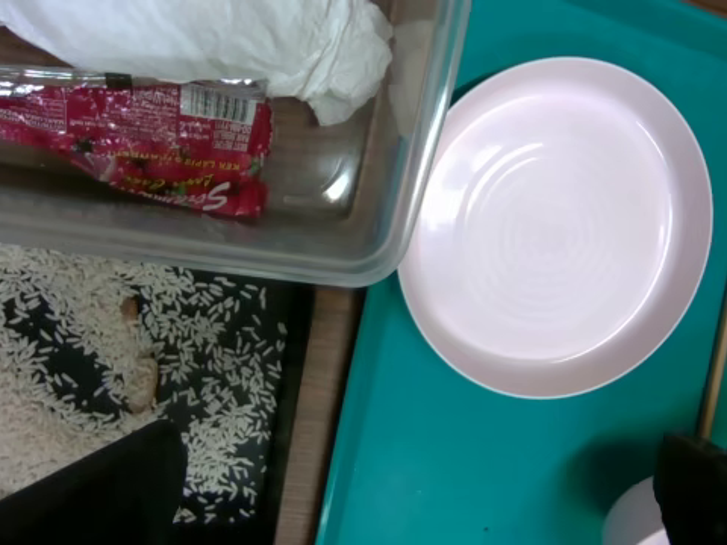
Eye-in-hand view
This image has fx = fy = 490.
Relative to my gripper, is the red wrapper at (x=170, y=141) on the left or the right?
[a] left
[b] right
[a] left
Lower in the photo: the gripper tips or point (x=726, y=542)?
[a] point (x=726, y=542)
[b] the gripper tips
[a] point (x=726, y=542)
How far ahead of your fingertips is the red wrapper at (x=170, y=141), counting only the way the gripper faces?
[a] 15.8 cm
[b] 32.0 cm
[a] 15.8 cm
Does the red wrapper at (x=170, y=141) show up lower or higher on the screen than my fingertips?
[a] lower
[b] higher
[b] higher
